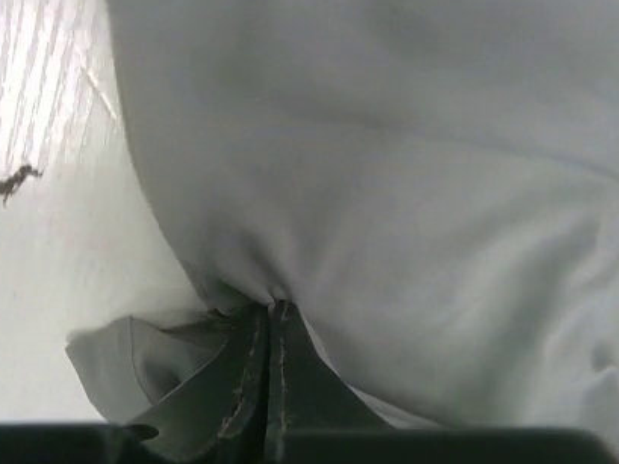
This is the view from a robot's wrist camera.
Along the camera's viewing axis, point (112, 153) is 13 cm out.
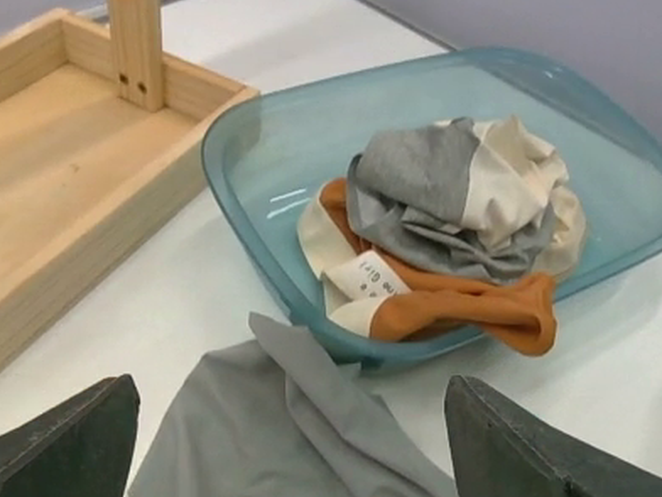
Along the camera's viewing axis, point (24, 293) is 42 cm out.
